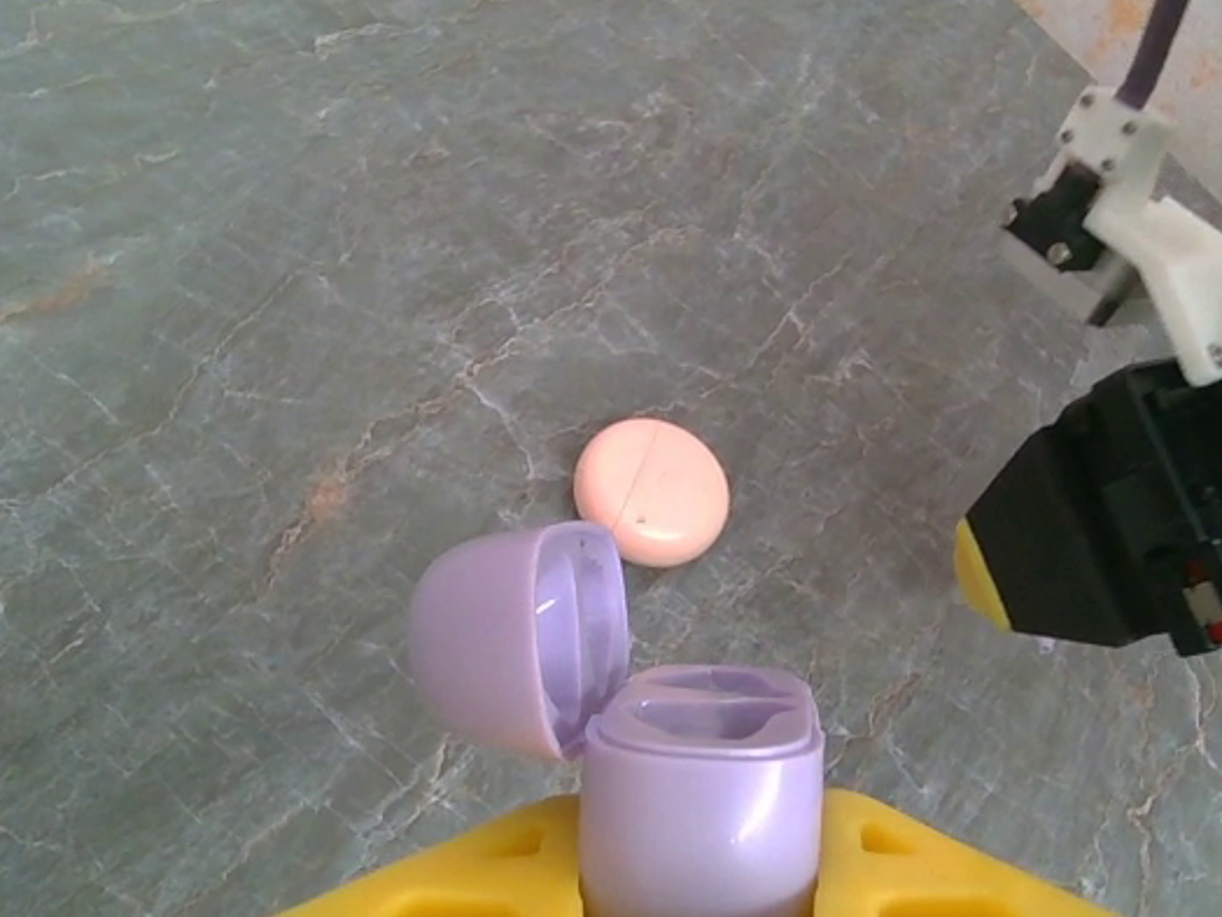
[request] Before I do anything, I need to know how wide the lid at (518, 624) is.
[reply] 1.8 cm
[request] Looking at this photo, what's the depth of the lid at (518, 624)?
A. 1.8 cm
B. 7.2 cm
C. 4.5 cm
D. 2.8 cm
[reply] B. 7.2 cm
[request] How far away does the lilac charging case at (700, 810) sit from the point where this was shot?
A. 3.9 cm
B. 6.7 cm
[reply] B. 6.7 cm
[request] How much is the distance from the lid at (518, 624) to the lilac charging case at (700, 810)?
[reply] 2.0 cm
